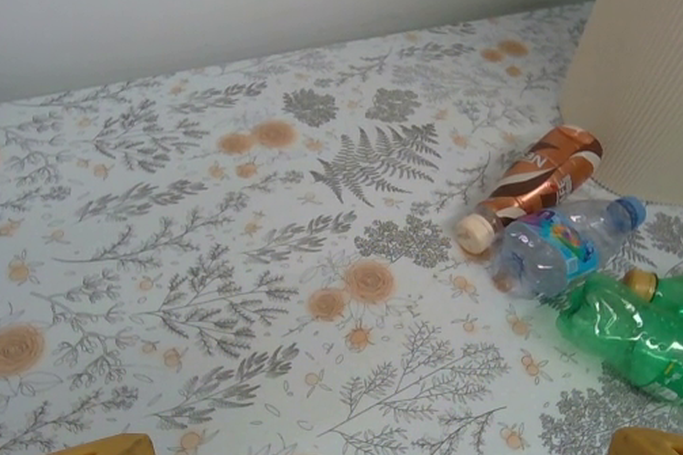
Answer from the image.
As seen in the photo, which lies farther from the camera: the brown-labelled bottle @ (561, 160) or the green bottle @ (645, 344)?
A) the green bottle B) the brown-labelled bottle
B) the brown-labelled bottle
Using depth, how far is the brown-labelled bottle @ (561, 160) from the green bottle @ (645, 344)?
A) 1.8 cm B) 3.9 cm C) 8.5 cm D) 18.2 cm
D) 18.2 cm
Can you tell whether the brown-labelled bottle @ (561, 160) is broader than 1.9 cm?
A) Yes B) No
A) Yes
